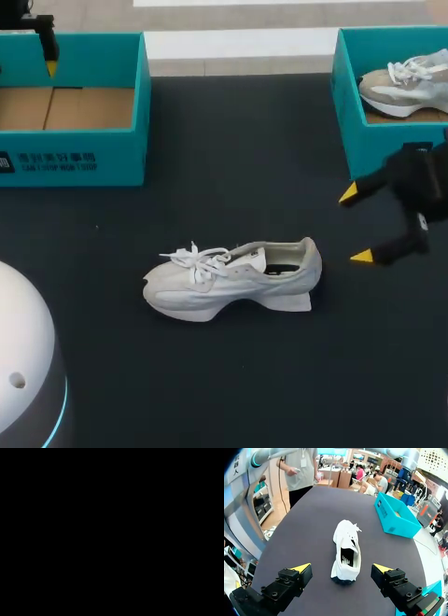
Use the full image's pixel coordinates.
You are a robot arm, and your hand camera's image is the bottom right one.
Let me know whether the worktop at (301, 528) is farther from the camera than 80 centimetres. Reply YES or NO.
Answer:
NO
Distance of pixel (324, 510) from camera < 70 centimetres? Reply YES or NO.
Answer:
YES
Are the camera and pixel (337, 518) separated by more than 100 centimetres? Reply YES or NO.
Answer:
NO
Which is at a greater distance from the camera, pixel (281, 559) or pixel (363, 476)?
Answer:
pixel (363, 476)
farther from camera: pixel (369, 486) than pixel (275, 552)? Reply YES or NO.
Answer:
YES
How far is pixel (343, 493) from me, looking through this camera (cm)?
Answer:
76.9
